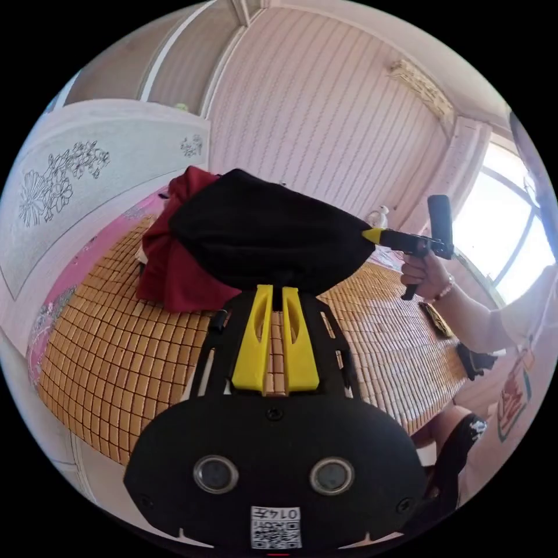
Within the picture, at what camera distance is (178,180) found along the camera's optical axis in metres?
0.254

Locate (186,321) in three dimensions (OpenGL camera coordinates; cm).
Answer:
(-18.6, -7.2, -28.2)

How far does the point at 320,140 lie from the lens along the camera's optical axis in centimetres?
117.3

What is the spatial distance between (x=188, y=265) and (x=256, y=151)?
61.02 inches

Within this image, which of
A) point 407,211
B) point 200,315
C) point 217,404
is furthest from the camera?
point 407,211

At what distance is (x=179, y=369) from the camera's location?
21.9cm

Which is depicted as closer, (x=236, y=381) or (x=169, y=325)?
(x=236, y=381)

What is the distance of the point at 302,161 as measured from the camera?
1336mm

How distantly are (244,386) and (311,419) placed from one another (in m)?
0.030

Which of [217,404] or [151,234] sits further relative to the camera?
[151,234]

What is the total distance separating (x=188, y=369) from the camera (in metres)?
0.225

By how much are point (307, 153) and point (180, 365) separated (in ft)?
5.915

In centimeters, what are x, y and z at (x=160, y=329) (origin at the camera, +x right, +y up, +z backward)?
(-22.9, -8.4, -25.3)

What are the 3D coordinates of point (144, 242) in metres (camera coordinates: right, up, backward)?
(-0.251, 0.077, -0.230)

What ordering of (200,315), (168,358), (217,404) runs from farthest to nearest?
(200,315) → (168,358) → (217,404)

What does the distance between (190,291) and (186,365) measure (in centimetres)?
12.9

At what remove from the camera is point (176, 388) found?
0.647ft

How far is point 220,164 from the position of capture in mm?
1248

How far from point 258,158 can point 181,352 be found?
1672mm

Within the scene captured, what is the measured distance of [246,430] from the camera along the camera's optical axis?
0.130 feet

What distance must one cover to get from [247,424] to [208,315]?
0.299 metres

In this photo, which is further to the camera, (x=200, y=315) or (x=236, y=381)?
(x=200, y=315)

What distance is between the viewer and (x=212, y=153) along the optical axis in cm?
115.6
